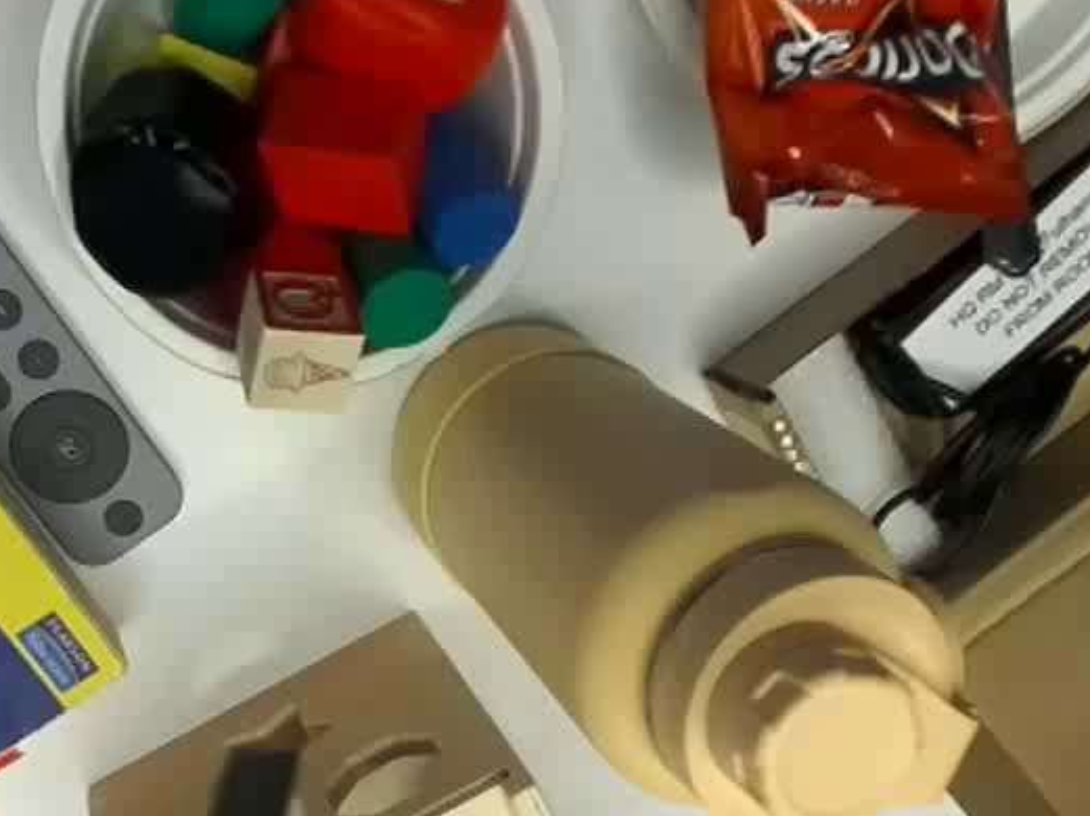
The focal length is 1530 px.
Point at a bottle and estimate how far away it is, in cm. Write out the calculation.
Pixel: (691, 586)
Edge pixels: (588, 736), (762, 455)
Size in the image = √((762 - 588)² + (736 - 455)²) = 331 px
Actual size ≈ 8.2 cm
Distance from the camera = focal length × actual size / size in the image = 1530 × 8.2 / 331 = 37.9 cm
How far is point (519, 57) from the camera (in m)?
0.451
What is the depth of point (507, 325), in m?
0.533
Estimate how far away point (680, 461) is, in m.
0.394
